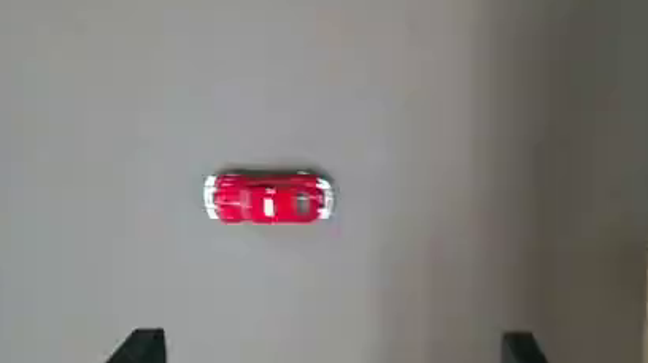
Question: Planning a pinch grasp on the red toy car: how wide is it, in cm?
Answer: It measures about 4.4 centimetres.

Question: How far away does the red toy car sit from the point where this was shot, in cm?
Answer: Its depth is about 56.7 centimetres.

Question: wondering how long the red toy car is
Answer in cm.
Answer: I make the red toy car about 12.2 centimetres.

